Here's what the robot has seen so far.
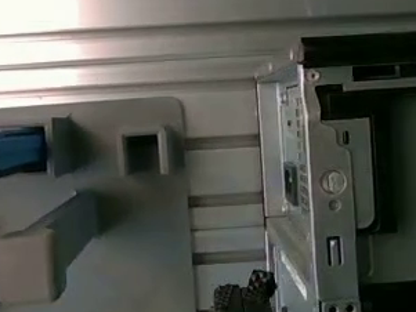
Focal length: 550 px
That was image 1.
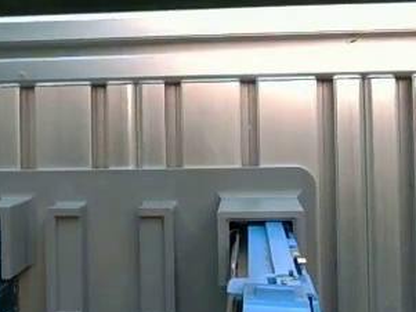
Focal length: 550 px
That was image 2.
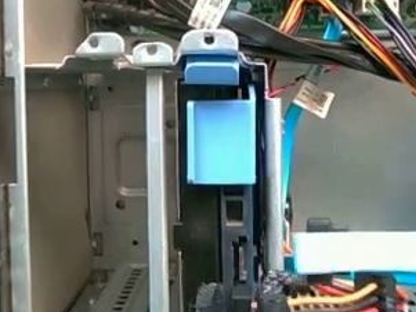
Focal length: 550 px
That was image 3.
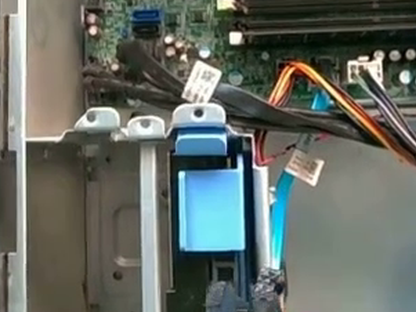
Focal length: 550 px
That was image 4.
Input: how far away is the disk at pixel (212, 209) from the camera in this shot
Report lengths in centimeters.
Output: ~18.1 centimetres
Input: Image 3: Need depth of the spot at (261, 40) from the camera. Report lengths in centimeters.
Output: ~23.8 centimetres
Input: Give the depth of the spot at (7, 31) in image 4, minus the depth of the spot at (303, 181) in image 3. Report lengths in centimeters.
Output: -16.0 centimetres
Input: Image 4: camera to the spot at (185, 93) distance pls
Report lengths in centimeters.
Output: ~25.6 centimetres
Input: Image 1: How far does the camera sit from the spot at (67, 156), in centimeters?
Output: ~36.1 centimetres
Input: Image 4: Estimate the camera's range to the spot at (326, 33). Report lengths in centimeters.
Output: ~28.9 centimetres
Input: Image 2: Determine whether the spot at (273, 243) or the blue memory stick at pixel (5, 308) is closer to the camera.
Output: the spot at (273, 243)
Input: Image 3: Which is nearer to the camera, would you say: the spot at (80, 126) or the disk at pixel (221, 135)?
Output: the disk at pixel (221, 135)
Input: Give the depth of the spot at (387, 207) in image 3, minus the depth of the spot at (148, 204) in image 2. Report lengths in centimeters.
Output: 5.8 centimetres
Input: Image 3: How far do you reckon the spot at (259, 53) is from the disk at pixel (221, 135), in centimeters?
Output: ~9.0 centimetres
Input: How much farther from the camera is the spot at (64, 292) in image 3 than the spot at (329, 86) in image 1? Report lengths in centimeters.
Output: 5.6 centimetres
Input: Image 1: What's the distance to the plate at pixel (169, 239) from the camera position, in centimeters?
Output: ~37.9 centimetres
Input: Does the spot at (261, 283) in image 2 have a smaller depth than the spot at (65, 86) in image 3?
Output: yes
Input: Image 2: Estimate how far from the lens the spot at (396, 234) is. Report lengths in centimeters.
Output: ~28.4 centimetres
